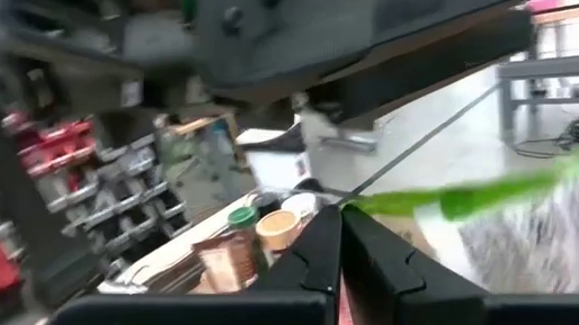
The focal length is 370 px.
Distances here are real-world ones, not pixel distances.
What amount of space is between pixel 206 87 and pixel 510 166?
257.8 cm

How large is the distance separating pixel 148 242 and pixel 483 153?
2.27 meters

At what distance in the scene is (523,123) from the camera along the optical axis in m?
2.67

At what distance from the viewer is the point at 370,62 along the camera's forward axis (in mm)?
94

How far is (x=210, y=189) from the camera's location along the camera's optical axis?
10.374ft

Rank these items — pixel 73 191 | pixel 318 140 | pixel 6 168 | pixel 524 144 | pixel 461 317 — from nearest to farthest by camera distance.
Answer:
pixel 461 317
pixel 6 168
pixel 73 191
pixel 524 144
pixel 318 140

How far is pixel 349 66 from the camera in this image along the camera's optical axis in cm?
9.4

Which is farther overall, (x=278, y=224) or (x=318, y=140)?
(x=318, y=140)

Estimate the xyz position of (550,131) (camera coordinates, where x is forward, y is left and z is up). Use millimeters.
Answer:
(2425, -1796, 218)

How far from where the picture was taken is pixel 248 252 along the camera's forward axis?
469mm

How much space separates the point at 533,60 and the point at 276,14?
9.080ft

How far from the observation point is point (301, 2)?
9.8 cm

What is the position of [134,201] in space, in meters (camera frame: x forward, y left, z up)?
(2.112, 0.885, -0.224)

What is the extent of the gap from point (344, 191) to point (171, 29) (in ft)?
8.25

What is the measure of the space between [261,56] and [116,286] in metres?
0.59

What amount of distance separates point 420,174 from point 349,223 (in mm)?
2560

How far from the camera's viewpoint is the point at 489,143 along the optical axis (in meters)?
2.60

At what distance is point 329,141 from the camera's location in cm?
357.2

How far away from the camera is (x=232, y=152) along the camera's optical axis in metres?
2.83

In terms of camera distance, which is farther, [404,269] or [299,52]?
[299,52]

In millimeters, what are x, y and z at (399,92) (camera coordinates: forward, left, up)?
(137, -42, 27)

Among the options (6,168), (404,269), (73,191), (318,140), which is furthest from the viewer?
(318,140)

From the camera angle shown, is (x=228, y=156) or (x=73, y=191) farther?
(x=228, y=156)
